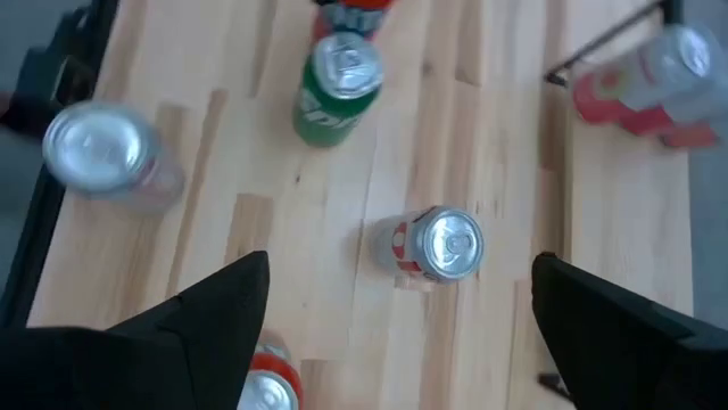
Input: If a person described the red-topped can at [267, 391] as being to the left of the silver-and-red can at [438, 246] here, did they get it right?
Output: yes
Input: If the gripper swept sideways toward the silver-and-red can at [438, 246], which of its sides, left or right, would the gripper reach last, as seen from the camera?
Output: right
